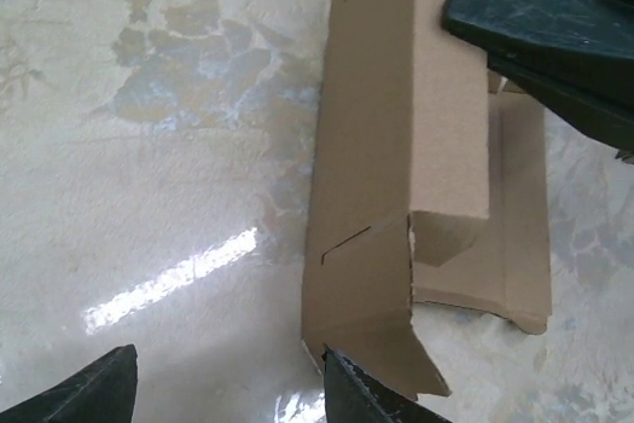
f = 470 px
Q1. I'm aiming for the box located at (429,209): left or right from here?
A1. Right

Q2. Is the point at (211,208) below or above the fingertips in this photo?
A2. Above

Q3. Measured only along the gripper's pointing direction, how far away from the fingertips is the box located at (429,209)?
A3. Roughly 0.020 m

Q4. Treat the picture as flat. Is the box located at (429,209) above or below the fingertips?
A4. Above

